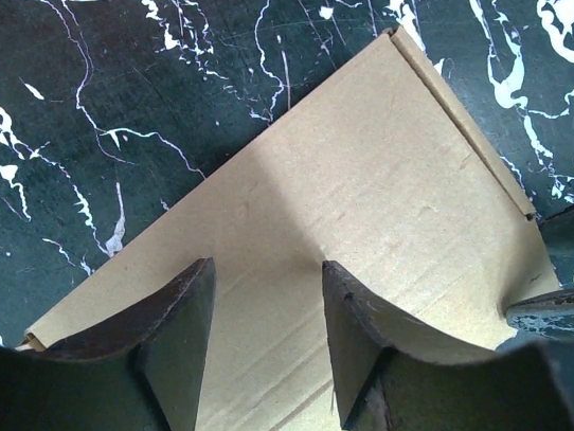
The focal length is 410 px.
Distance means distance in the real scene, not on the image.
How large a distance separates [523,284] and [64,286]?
206mm

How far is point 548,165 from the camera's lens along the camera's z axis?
0.719ft

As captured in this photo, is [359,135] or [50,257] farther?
[50,257]

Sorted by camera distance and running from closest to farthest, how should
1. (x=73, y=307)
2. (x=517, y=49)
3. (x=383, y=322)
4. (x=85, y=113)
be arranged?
1. (x=383, y=322)
2. (x=73, y=307)
3. (x=85, y=113)
4. (x=517, y=49)

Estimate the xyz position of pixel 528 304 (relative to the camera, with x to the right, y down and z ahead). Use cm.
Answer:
(9.4, 3.5, 16.2)

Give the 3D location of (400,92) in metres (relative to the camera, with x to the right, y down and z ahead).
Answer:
(0.042, -0.045, 0.154)

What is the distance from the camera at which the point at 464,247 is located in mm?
164

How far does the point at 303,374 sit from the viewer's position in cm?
15.7

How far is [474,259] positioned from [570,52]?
13.4 cm

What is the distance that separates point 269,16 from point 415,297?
0.473 feet

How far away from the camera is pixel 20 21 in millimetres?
183

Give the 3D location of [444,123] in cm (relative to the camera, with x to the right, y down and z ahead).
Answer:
(5.9, -3.5, 15.6)

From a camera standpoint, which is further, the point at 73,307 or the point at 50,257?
the point at 50,257

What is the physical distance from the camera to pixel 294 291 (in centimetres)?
15.4

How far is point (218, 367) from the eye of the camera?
153 millimetres

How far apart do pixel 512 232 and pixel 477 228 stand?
0.048 ft

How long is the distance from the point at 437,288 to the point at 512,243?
34 mm

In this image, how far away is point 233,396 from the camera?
155 millimetres

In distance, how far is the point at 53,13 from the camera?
185 mm

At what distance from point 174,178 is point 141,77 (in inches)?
1.95

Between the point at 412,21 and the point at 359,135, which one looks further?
the point at 412,21

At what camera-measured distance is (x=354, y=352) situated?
95 mm

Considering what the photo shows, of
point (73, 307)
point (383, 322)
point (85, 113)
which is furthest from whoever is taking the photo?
point (85, 113)
